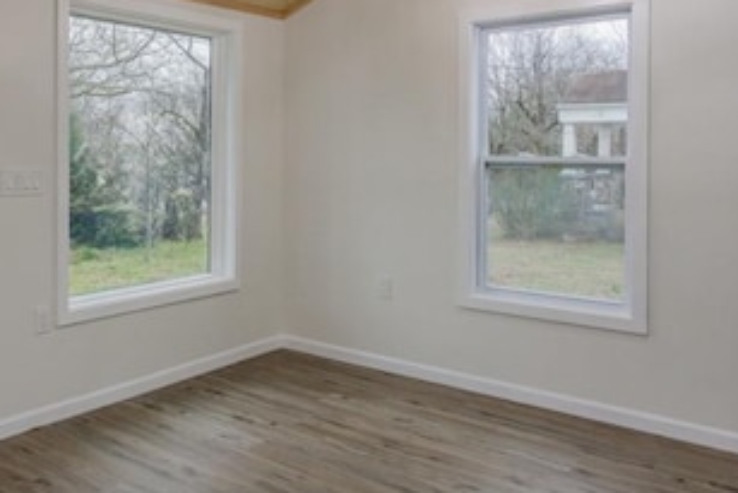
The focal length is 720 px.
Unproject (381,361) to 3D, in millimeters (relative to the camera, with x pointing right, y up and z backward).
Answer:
(38, -684, -4598)

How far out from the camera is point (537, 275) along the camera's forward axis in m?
4.18

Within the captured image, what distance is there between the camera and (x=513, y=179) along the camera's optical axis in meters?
4.17

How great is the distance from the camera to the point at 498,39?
13.5 ft

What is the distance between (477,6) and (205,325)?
2416mm

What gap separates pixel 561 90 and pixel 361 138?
1.16 m

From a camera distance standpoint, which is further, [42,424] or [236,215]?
[236,215]

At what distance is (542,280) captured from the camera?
4.17m

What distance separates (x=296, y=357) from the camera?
4799 mm

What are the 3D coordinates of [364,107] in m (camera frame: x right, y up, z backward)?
(-0.04, 0.87, -4.47)

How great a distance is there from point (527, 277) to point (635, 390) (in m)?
0.72

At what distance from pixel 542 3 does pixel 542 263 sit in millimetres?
1361

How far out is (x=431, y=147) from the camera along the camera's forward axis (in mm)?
4283

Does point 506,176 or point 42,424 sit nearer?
point 42,424

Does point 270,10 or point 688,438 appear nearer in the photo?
point 688,438

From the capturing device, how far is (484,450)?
350 centimetres

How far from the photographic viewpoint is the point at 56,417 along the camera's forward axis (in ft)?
11.1

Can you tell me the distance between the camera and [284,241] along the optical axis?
4.94 metres

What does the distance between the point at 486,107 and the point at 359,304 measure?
1.42 m

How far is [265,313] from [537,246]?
1775mm

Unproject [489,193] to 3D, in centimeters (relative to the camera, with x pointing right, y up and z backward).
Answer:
(63, 31, -424)
